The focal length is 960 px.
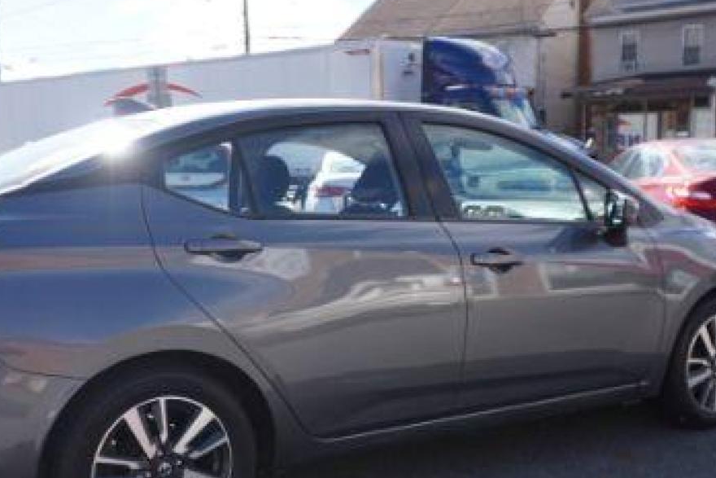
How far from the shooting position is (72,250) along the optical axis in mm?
3068

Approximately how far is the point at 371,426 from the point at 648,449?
153 cm

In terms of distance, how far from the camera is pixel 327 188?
3.74 meters

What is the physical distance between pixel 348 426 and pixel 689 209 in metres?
6.02

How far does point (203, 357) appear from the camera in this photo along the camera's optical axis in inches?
130

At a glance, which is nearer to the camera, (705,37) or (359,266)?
(359,266)

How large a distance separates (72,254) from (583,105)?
118 ft

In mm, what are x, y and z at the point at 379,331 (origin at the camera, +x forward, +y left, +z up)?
(3641, -80, -351)

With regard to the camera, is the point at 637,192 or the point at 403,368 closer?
the point at 403,368

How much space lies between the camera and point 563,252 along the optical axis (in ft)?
13.7

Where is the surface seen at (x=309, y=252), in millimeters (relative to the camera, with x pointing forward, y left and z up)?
(3487, 176, -48)

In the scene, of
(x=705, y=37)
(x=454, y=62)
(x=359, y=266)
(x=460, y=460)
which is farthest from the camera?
(x=705, y=37)

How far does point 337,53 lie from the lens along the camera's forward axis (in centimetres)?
1654

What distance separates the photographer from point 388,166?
153 inches

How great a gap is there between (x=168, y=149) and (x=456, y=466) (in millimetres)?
1947

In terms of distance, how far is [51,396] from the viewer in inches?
117

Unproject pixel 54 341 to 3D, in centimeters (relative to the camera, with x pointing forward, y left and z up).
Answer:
(297, 96, -32)

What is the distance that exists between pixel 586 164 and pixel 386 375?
4.71ft

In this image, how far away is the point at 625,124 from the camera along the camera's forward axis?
1442 inches

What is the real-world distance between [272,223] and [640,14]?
3581cm

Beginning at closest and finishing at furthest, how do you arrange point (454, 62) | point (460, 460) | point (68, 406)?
point (68, 406) < point (460, 460) < point (454, 62)

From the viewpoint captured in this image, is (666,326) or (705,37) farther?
(705,37)

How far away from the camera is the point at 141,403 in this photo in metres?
3.16
